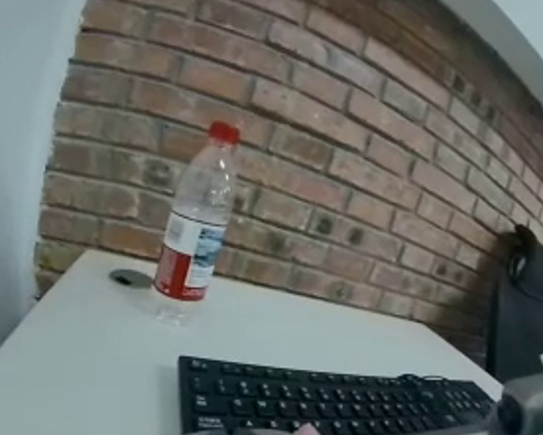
> What's the straight distance from the bottle @ 193,239 over to the point at 305,372? No need to be exact.
The distance is about 17 cm.
> i need the depth for the point at 130,376
No need to be exact.
20 cm, roughly.
> How far away from the viewer does the keyboard @ 333,398 sit? No need to be exact.
Roughly 22 cm.
> Find the depth of the bottle @ 193,239. No need to be exact.
29 cm or so.
> Camera distance of the point at 254,420? No need to be exact.
Roughly 17 cm.
> Of the two, the point at 425,337 and the point at 305,372, which one is farther back?
The point at 425,337.
> Can you tell me which is farther away, the point at 433,83 or the point at 341,420?
The point at 433,83 is further.
